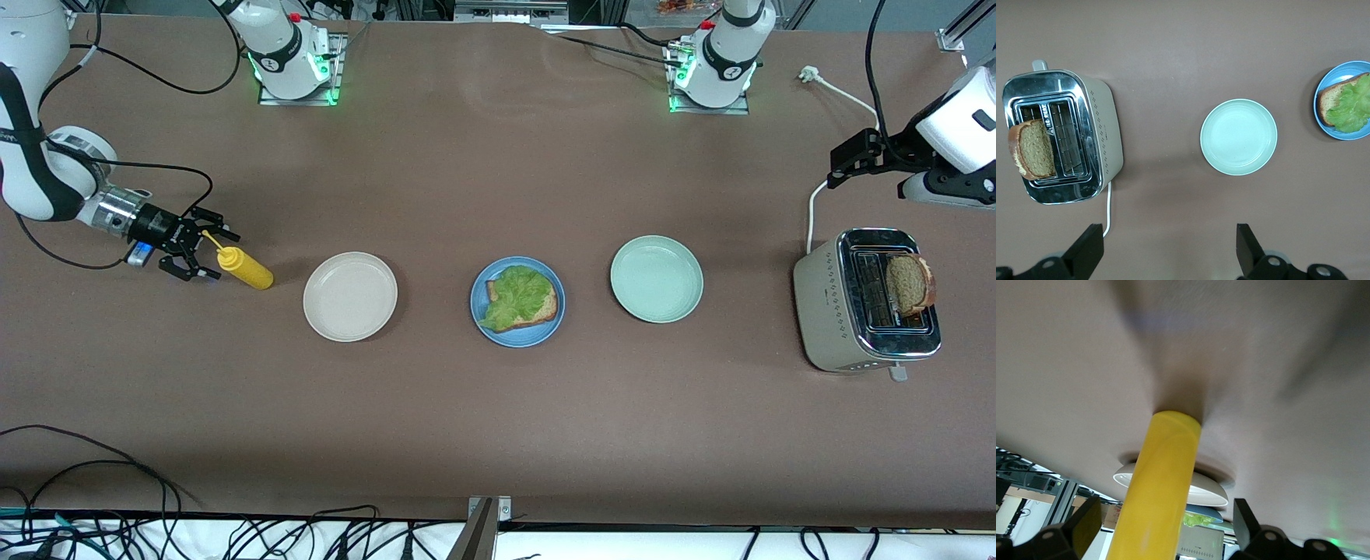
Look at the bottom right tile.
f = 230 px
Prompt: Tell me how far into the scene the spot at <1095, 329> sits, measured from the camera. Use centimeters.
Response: 12.4 centimeters

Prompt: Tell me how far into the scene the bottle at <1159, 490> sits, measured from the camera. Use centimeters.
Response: 15.9 centimeters

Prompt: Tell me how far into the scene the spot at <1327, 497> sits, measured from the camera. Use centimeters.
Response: 32.1 centimeters

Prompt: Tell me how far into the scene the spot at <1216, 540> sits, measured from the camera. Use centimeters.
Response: 117.5 centimeters

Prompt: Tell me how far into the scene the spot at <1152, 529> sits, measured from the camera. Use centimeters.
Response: 14.7 centimeters

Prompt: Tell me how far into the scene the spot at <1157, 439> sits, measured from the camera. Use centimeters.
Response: 17.8 centimeters

